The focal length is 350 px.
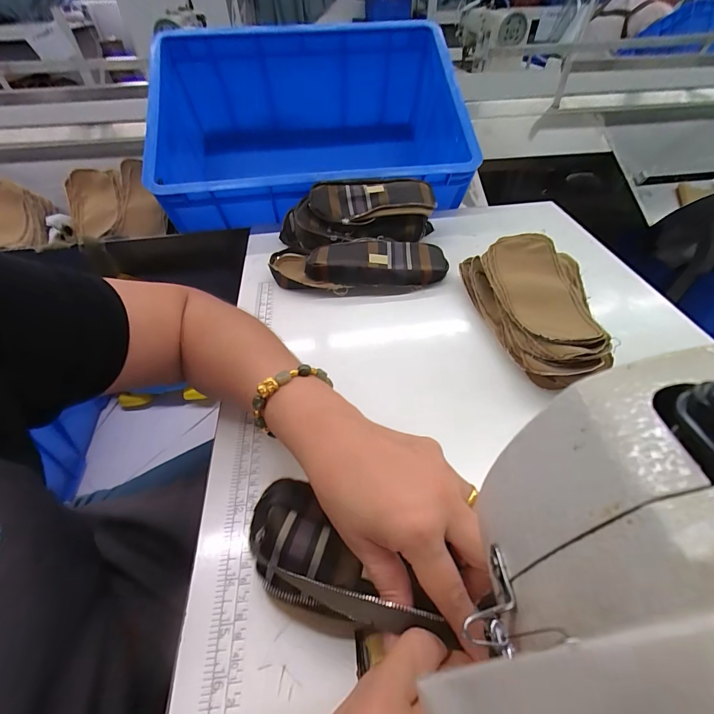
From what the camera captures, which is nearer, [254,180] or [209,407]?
[254,180]

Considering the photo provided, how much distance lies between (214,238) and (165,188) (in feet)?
0.387

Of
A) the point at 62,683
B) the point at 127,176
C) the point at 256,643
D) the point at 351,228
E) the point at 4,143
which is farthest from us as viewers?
the point at 4,143

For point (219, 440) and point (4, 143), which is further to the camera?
point (4, 143)

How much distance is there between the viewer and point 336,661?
8.46 inches

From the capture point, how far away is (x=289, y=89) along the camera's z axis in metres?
0.702

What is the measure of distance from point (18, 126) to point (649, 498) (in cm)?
116.6

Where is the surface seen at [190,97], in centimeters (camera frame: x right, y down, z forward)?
(-31.8, -49.6, 67.3)

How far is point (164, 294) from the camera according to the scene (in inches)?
12.81

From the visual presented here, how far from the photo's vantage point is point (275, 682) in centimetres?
20.9

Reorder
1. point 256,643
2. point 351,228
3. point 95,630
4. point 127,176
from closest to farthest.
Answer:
point 256,643 → point 95,630 → point 351,228 → point 127,176

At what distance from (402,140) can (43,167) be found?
0.778 m

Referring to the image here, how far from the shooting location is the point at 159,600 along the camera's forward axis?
35.9cm

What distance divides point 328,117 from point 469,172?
40.7cm

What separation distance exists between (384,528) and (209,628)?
140 millimetres

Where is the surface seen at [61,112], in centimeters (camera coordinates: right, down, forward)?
(-63.6, -52.7, 75.9)

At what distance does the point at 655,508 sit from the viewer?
2.50 inches

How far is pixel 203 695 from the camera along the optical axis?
206 mm

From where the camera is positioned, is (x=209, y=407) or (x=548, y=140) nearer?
(x=209, y=407)

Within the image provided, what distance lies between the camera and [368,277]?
44.5cm

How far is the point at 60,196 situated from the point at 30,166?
76 millimetres

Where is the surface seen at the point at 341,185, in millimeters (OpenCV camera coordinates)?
(-22, -242, 496)

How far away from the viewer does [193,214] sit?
0.561 m
